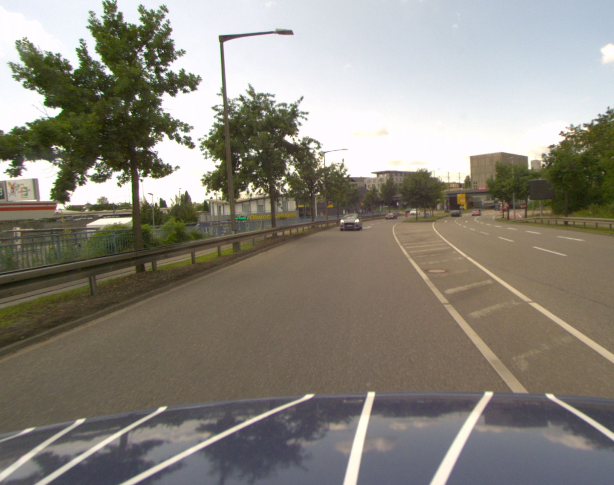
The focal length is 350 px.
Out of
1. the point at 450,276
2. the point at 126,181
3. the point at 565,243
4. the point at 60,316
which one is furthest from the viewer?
the point at 565,243

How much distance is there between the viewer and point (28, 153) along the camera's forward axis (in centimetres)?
738

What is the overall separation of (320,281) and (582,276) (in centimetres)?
662

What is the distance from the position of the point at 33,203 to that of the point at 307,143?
13266mm

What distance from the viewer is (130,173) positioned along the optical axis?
9171 mm

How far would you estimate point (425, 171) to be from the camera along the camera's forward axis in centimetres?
6379

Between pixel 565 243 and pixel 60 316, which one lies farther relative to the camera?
pixel 565 243

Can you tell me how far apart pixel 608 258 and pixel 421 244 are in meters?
8.72

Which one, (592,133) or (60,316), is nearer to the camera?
(60,316)

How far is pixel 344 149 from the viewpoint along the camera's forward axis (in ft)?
124

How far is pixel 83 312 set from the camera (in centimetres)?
676

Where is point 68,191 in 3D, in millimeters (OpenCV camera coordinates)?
(-4105, -936, 7085)

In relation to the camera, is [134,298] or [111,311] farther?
[134,298]

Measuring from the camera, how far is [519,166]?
125 ft

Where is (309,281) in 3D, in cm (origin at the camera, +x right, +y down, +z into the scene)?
(17, 96, 903)

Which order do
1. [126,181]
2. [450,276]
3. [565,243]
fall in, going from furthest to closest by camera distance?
1. [565,243]
2. [126,181]
3. [450,276]

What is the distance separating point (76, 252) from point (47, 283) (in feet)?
22.1

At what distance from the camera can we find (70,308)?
24.5 ft

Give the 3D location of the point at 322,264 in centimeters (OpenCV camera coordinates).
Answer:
(63, 72, 1194)

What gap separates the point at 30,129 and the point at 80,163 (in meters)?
1.44

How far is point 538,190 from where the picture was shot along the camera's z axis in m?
33.2

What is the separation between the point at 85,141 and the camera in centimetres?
754

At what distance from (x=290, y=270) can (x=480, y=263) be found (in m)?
6.07
